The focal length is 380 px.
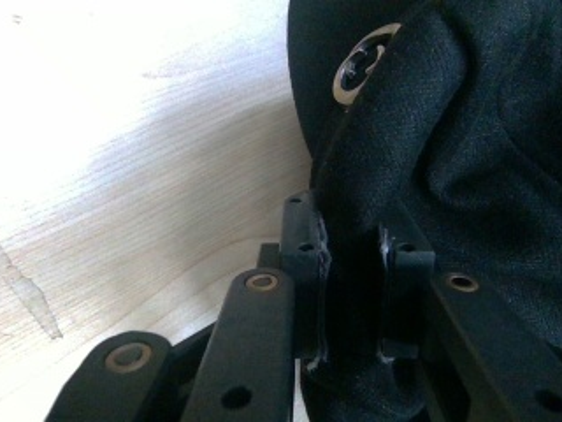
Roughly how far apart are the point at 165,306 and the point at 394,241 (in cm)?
15.1

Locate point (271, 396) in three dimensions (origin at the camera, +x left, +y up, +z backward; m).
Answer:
(0.001, -0.024, -0.050)

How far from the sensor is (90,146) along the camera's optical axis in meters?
0.192

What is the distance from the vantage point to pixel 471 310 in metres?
0.065

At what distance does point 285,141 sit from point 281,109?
0.019 meters

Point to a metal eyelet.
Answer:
[357, 72]

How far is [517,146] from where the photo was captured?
11.9cm

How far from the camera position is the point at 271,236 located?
0.717ft

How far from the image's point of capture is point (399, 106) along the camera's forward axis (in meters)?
0.085

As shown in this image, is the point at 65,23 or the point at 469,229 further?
the point at 65,23

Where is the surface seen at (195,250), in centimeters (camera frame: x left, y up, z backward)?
(4.5, -2.1, -20.5)

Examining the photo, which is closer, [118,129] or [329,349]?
[329,349]

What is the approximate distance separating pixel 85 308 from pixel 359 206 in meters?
0.158

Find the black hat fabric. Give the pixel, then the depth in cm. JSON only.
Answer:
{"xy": [496, 159], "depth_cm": 11.9}

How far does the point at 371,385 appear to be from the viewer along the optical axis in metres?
0.087

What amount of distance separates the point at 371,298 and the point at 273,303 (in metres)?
0.031

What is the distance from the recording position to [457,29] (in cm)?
8.5

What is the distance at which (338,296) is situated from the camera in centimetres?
9.0

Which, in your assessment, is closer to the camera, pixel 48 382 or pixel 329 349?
pixel 329 349
